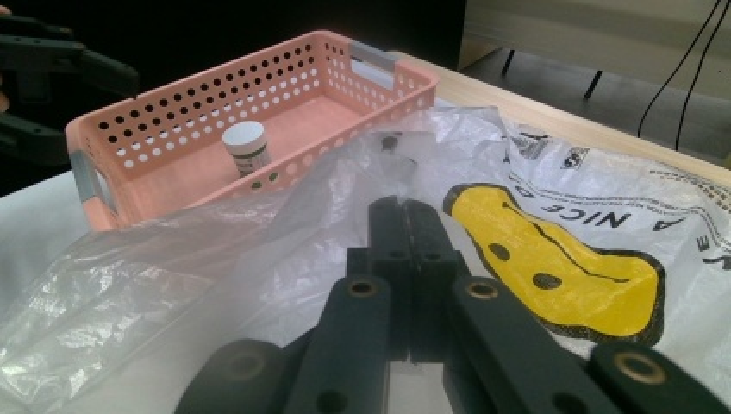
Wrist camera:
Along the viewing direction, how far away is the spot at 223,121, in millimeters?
442 mm

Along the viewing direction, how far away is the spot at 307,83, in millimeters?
488 mm

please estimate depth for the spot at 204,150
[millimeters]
438 mm

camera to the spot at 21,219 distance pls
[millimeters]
390 mm

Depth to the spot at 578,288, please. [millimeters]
230 mm

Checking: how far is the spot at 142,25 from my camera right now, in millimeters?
629 mm

